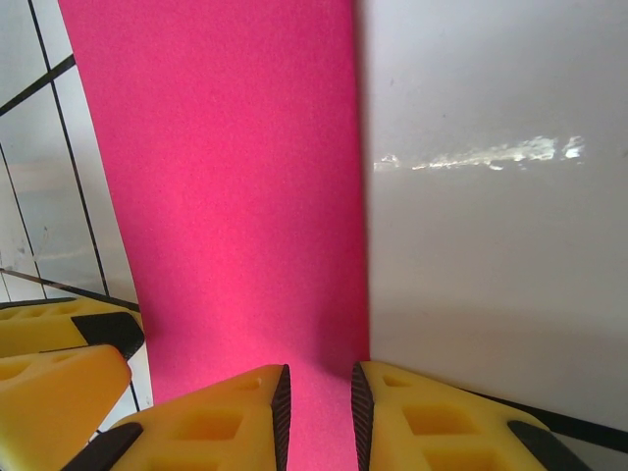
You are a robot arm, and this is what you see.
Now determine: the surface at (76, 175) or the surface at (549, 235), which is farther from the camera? That would be the surface at (76, 175).
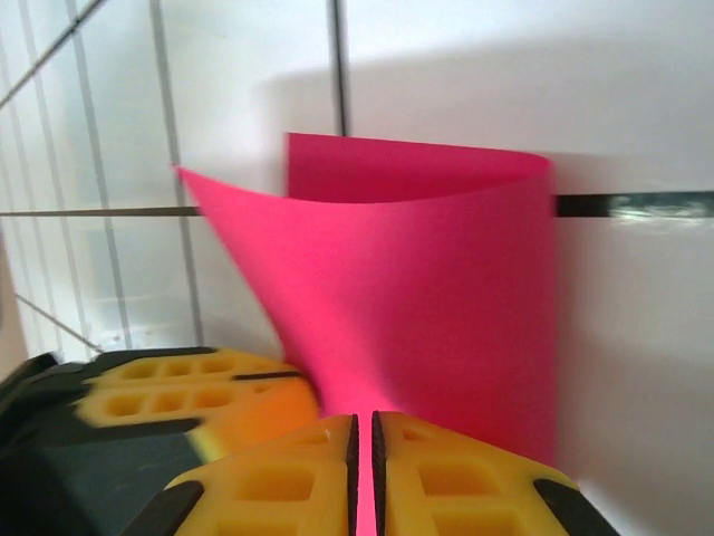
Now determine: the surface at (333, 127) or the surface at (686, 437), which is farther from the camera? That would be the surface at (333, 127).
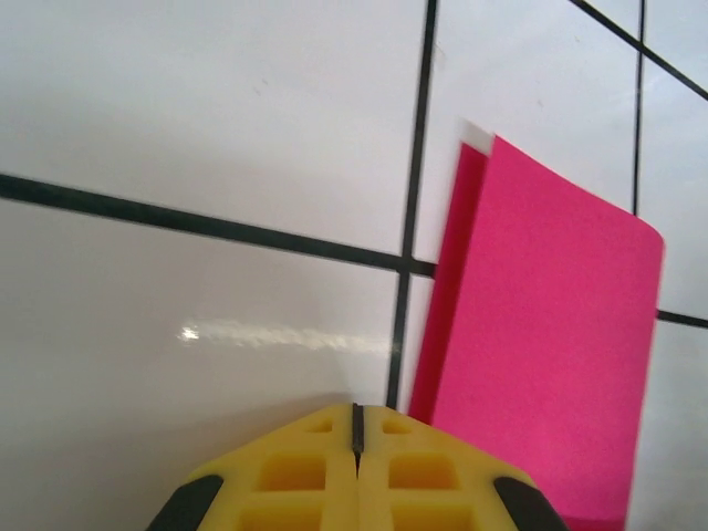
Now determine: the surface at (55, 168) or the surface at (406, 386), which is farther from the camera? That would be the surface at (406, 386).
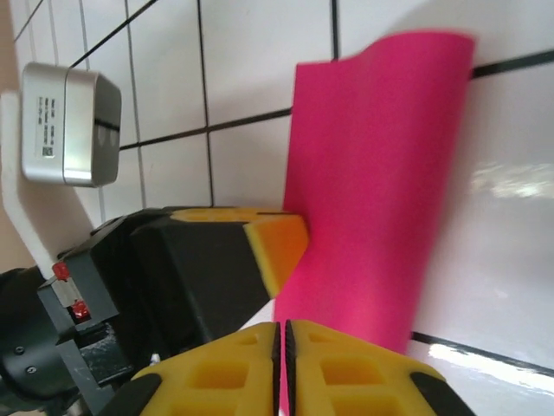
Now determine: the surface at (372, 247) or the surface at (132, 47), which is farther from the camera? That would be the surface at (132, 47).
